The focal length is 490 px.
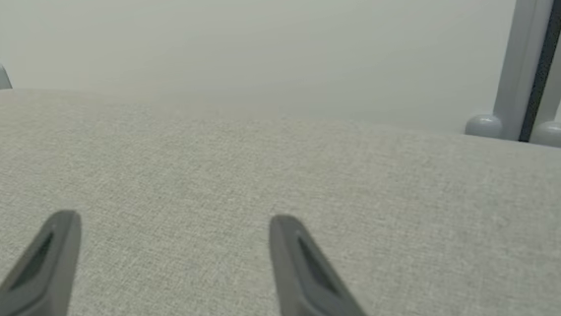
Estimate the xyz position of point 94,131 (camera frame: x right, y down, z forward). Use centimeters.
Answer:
(-16.8, -2.6, 41.8)

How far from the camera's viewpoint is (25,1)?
2.852 feet

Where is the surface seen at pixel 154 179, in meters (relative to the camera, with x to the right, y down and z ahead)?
(-0.090, 0.014, 0.333)

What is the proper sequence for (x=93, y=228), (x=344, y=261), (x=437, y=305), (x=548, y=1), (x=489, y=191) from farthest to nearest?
1. (x=548, y=1)
2. (x=489, y=191)
3. (x=93, y=228)
4. (x=344, y=261)
5. (x=437, y=305)

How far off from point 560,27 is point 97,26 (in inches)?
26.33

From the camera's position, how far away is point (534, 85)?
621 mm

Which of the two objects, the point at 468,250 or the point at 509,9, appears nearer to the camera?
the point at 468,250

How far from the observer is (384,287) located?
9.46 inches

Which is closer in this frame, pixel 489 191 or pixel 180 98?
pixel 489 191

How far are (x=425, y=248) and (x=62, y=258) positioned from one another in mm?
216

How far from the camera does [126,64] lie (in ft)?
2.768

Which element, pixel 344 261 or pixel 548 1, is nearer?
pixel 344 261

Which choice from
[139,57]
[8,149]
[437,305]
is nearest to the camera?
[437,305]

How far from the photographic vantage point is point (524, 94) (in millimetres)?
625

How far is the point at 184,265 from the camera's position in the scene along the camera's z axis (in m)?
0.255

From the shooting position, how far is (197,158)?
0.358 meters

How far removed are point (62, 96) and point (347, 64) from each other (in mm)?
372

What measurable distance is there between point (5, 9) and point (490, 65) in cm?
86.0

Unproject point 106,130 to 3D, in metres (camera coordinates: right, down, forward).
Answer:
(-0.156, -0.027, 0.416)

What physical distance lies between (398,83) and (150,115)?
350 mm

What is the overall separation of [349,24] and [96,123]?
1.182ft

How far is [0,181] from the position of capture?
0.342 metres

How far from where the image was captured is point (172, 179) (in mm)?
332
